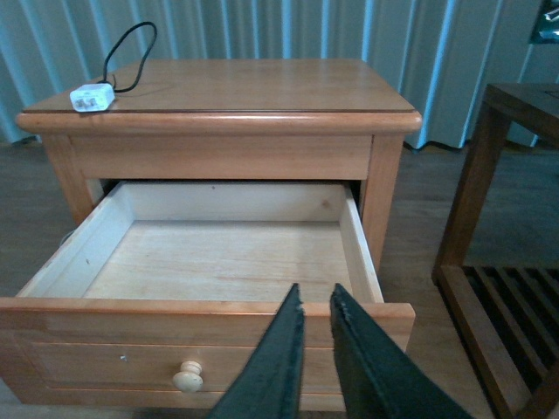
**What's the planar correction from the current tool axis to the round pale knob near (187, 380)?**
left: 8.6 centimetres, down: 19.5 centimetres

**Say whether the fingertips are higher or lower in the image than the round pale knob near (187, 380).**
higher

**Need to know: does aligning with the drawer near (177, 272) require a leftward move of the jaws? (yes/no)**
yes

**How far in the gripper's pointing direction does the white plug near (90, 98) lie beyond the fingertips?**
roughly 32.7 centimetres

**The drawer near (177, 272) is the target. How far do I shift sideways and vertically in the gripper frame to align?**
left: 14.4 centimetres, down: 22.6 centimetres

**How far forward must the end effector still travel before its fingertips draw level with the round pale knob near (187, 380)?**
roughly 10.4 centimetres

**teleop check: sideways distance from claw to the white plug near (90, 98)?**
left: 22.4 centimetres

